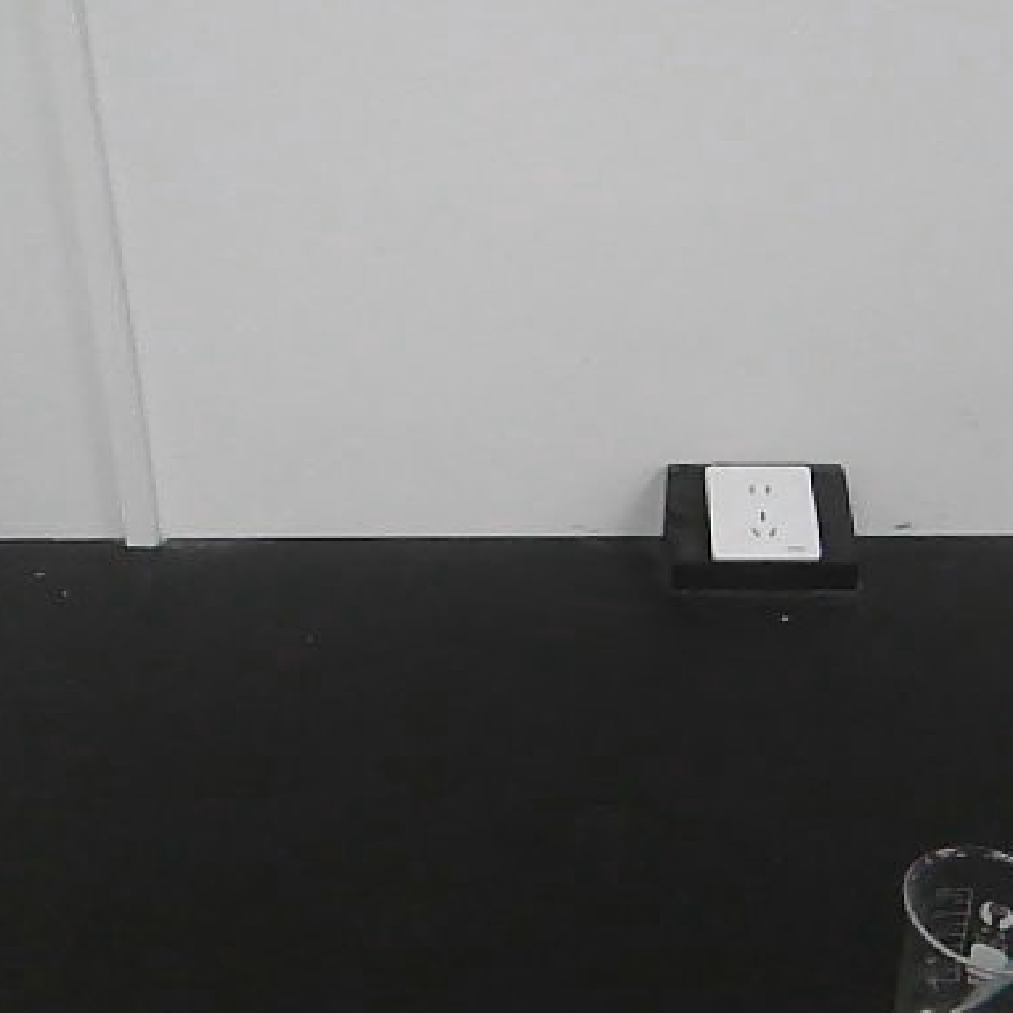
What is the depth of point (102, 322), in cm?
101.5
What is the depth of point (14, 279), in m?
1.015
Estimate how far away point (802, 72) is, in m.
0.950
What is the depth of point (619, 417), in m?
1.067
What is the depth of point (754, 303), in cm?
101.8
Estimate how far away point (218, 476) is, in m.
1.080
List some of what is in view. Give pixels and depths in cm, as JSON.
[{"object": "black socket housing box", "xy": [727, 526], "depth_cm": 102.7}]
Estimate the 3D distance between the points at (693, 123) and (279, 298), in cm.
34.0
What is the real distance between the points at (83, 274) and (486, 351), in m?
0.314
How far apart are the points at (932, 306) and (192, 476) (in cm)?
60.9
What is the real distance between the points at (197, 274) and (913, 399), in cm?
57.0
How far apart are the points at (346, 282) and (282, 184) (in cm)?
8.6
